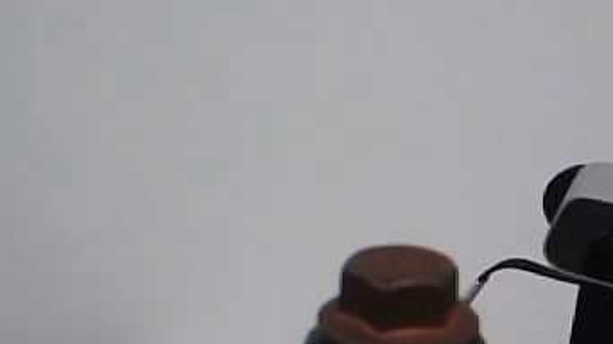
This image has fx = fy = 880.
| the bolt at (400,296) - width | 0.5 inches |
